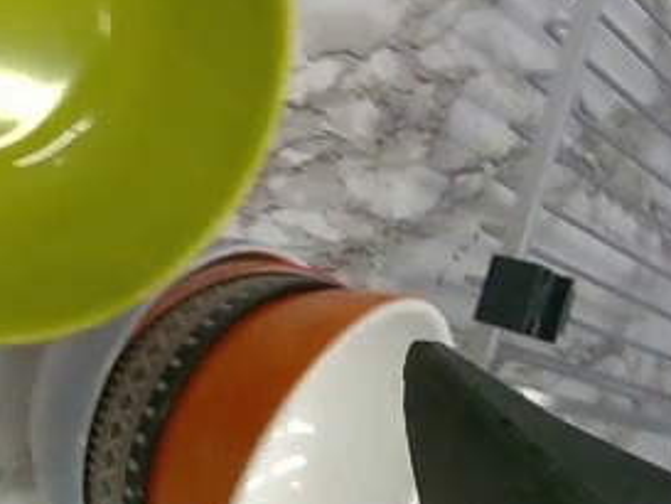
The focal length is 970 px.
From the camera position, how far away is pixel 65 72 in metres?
0.22

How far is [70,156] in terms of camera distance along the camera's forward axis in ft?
0.75

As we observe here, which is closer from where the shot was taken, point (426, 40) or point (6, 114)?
point (6, 114)

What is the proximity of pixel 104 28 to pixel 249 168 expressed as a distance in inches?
1.93

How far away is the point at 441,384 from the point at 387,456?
0.610ft

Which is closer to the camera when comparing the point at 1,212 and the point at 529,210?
the point at 1,212

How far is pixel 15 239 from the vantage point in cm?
21.4

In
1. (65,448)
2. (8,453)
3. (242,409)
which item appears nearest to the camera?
(242,409)

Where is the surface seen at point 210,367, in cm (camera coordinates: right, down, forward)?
(-3.3, 3.0, 25.0)

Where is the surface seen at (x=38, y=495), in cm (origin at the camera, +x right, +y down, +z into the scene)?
(-10.7, 8.8, 33.7)

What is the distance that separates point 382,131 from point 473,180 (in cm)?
8.5

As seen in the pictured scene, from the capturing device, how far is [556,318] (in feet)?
1.38

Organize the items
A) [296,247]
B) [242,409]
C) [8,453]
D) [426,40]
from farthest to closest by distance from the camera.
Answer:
[426,40], [296,247], [8,453], [242,409]

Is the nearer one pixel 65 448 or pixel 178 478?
pixel 178 478

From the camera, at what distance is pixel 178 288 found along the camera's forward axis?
11.07 inches

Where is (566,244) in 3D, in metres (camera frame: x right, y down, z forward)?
(0.137, -0.005, 0.604)

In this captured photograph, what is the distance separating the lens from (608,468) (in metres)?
0.10

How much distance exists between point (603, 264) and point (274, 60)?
0.48m

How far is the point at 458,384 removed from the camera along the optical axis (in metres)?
0.12

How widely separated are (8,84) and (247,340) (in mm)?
90

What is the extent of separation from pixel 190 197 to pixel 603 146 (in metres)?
0.44

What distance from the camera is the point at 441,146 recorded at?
1.583 ft

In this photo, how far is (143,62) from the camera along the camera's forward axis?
22.6 centimetres
